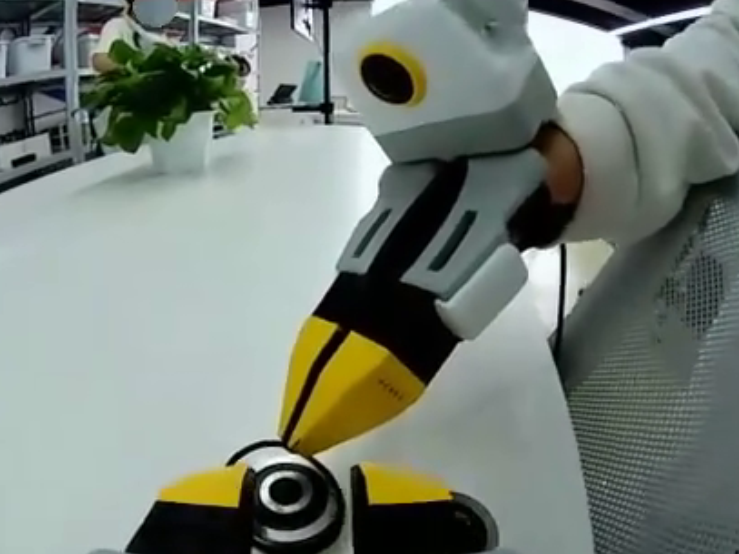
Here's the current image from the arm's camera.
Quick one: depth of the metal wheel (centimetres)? approximately 11.8 centimeters
